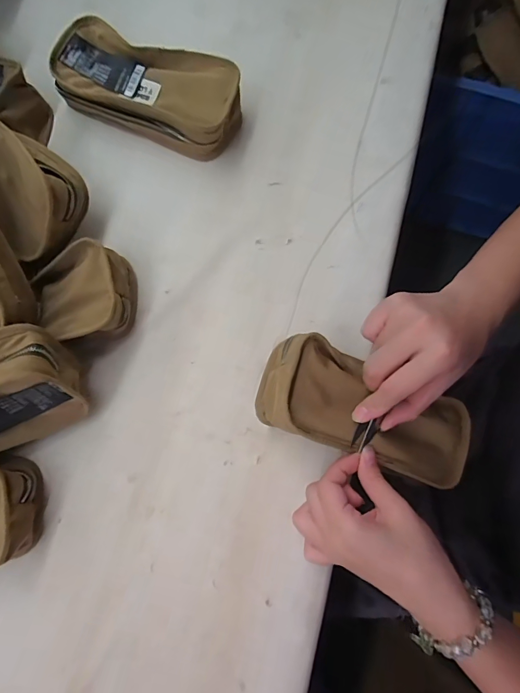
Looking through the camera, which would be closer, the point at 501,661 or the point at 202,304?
the point at 501,661

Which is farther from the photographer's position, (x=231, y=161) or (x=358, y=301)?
(x=231, y=161)

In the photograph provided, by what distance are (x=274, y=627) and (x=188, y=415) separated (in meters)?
0.196

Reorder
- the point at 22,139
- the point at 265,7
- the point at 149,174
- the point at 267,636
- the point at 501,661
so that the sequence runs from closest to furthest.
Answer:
the point at 501,661 < the point at 267,636 < the point at 22,139 < the point at 149,174 < the point at 265,7

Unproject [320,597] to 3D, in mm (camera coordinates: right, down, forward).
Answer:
(52, 219, 339)

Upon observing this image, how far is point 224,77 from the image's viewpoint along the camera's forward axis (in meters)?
0.415

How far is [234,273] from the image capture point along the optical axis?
0.410 m

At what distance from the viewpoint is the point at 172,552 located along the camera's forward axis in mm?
347

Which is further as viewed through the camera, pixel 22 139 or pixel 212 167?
pixel 212 167

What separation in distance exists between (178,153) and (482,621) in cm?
49.2

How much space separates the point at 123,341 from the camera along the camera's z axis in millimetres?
388

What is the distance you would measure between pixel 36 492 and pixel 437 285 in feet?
4.083

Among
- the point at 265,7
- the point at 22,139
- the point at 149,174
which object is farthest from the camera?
the point at 265,7

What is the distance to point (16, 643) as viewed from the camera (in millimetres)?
338

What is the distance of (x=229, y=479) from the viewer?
0.357m

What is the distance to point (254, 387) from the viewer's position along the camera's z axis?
0.379 metres

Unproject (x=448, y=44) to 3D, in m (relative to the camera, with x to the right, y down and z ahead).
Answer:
(0.393, -0.626, 0.880)

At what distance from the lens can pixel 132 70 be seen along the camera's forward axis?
426 millimetres

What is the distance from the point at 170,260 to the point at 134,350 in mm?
99

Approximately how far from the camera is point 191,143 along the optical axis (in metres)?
0.419

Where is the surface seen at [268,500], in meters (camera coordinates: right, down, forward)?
(0.007, 0.139, 0.353)

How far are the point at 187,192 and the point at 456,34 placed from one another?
0.820m
